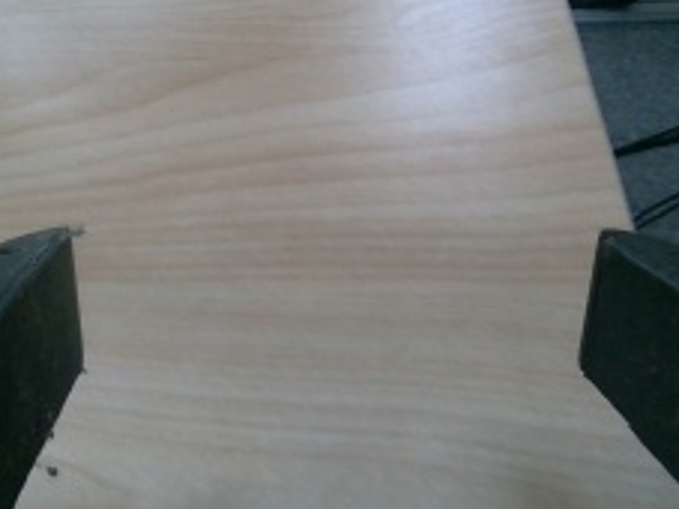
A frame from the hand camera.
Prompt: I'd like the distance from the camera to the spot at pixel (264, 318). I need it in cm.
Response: around 14.6cm

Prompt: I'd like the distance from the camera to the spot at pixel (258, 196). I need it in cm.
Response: around 16.7cm

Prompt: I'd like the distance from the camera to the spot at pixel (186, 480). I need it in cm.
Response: around 12.5cm

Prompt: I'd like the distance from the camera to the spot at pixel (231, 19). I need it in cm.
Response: around 21.7cm

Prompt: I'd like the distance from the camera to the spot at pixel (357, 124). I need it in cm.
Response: around 18.2cm

